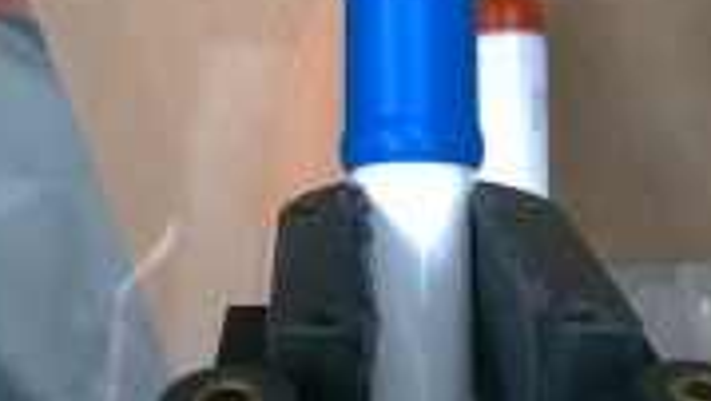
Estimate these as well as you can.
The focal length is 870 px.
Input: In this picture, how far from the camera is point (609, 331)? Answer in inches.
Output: 2.8 in
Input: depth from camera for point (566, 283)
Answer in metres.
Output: 0.078 m
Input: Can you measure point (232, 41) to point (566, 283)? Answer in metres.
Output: 0.133 m
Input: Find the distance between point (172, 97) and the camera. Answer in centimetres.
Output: 19.8 cm
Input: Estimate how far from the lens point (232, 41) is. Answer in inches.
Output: 7.7 in
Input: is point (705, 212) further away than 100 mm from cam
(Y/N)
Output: Y
